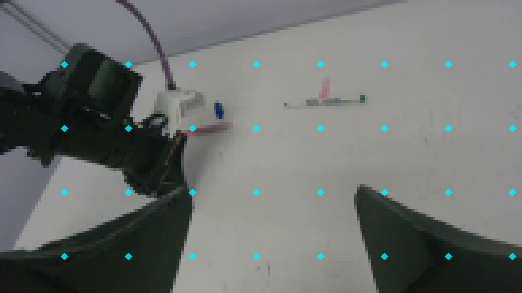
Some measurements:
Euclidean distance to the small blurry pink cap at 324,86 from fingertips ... 14 inches
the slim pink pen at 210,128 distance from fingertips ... 16 inches
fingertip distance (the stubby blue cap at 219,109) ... 16 inches
